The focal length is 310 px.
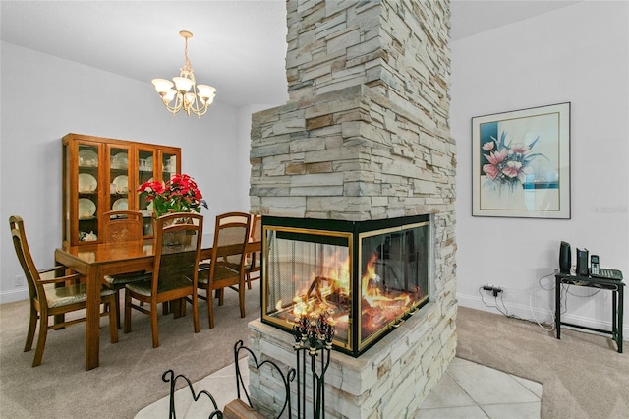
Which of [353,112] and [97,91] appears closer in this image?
[353,112]

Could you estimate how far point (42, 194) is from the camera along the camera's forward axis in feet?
11.7

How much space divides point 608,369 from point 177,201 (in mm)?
3410

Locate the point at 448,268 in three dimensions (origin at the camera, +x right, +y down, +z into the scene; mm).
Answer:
(912, 398, 2098)

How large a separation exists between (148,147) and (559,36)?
4.60m

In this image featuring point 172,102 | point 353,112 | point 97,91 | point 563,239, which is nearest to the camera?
point 353,112

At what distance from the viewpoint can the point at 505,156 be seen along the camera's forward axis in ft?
9.73

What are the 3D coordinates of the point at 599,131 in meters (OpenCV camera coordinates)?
(2.35, -0.64, 2.55)

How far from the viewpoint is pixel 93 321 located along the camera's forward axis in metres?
2.02

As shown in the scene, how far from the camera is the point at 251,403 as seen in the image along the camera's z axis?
1.55 meters

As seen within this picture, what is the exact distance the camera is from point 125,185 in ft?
12.9

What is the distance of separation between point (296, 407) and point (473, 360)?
1391 mm

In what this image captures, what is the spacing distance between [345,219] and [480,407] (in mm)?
1340

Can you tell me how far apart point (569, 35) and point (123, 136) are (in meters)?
5.05

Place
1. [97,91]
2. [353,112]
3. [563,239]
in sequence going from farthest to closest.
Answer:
[97,91] > [563,239] > [353,112]

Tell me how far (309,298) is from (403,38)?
52.9 inches

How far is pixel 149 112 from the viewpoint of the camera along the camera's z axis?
4434 millimetres

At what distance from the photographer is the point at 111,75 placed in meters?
4.03

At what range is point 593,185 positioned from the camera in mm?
2576

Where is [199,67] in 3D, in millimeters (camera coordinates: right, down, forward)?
(-1431, -1760, 3824)

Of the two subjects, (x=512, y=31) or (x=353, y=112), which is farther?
(x=512, y=31)

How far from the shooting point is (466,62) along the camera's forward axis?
314 centimetres

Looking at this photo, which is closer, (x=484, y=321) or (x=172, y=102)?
(x=484, y=321)
